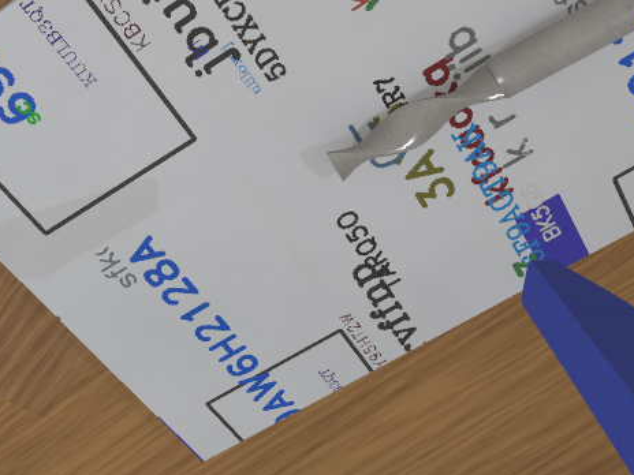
Figure out if the end effector must move up or down in its own image frame to point at the drill bit. -> Up
Distance and direction, both horizontal and vertical, from the gripper's aim to the book? -> 1.6 cm to the right and 1.6 cm up
How far do the fingertips need to slide left or right to match up with the drill bit? -> 6.9 cm to the right
Check the wrist cam and decide if the hand goes up or down to aim at pixel x=488, y=351. -> Down
gripper cam: up or down to line up with pixel x=66, y=313? -> Down
Need to know: does aligning with pixel x=66, y=313 require a leftward move of the jaws? Return a boolean. -> True
Is the gripper to the left of pixel x=488, y=351 in the image? Return a boolean. -> True
